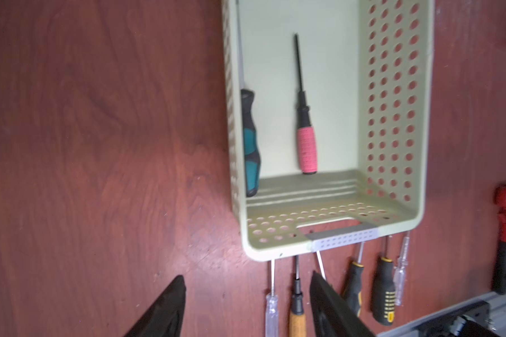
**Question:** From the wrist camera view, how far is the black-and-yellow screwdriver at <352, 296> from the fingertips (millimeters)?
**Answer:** I'd put it at 260 mm.

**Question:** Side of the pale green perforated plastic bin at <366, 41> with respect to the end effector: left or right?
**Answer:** Pretty sure it's right.

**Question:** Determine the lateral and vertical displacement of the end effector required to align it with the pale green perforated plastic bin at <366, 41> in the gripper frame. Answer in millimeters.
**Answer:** Move the gripper 156 mm to the right and 119 mm up.

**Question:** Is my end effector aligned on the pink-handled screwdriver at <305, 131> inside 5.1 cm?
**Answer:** No

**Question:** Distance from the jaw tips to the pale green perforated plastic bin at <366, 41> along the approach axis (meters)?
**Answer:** 0.237 m or so.

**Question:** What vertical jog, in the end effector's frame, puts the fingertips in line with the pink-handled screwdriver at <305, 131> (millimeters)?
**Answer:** The up/down offset of the pink-handled screwdriver at <305, 131> from the tool axis, in the gripper's own frame, is 23 mm up.

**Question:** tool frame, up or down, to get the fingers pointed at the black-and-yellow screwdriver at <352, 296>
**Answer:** For pointing at the black-and-yellow screwdriver at <352, 296>, the required vertical shift in the end effector's frame is down.

